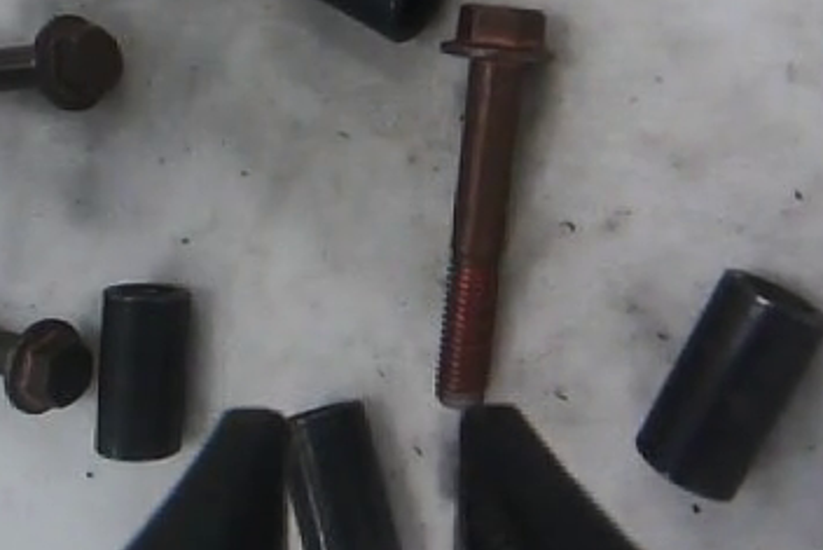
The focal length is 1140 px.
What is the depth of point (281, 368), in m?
0.231
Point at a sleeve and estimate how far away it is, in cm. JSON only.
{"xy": [344, 499], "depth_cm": 21.1}
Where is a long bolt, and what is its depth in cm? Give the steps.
Pixel: (487, 200)
Edge pixels: (489, 371), (496, 6)
Size in pixels = sqrt((496 - 489)**2 + (371 - 6)**2) = 365 px
Physical size ~ 6.7 cm
Depth = focal length * physical size / size in pixels = 1140 * 6.7 / 365 = 20.9 cm
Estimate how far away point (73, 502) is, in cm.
25.5
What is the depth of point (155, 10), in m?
0.243
